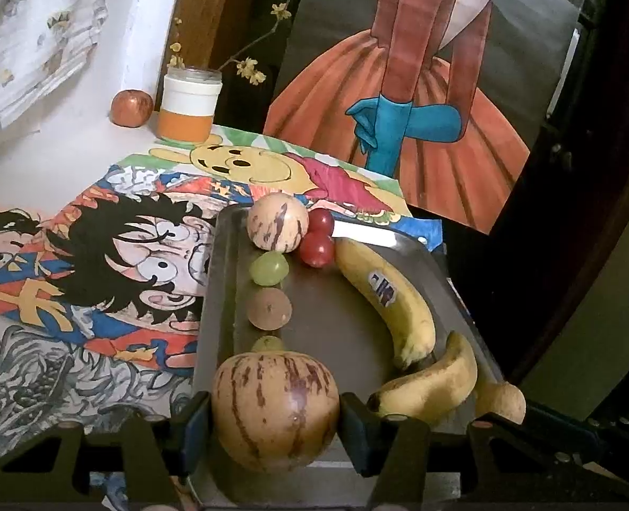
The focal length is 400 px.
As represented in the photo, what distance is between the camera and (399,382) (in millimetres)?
196

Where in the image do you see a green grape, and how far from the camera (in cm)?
(269, 267), 27.3 cm

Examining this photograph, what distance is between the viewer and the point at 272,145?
585 mm

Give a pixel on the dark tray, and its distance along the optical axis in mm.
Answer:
(324,320), 266 mm

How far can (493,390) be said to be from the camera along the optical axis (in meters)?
0.171

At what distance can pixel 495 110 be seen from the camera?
2.515ft

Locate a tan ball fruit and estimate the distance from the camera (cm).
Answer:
[501, 402], 16.2 cm

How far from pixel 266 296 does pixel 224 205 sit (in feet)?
0.539

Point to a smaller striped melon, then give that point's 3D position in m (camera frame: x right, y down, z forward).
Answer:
[278,227], at (-0.028, -0.022, 0.304)

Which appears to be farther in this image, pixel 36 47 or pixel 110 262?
pixel 36 47

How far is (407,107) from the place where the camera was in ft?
2.555

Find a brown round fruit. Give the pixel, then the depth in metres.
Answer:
(268, 309), 0.233 metres

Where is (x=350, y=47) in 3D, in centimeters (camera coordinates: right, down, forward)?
(8.1, -42.5, 72.1)

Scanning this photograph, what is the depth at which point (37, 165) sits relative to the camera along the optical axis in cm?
33.9

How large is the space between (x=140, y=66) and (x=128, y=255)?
1.465ft

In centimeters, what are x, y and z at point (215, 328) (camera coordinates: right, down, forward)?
(-5.5, 4.0, 21.0)

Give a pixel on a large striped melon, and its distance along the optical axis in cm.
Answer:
(275, 409), 11.7 cm

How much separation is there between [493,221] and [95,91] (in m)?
0.872

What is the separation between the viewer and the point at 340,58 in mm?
734

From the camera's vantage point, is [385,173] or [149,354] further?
[385,173]

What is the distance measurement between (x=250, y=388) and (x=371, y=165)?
0.776m

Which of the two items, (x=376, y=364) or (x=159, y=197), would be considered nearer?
(x=376, y=364)

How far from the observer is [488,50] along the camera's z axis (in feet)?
2.306
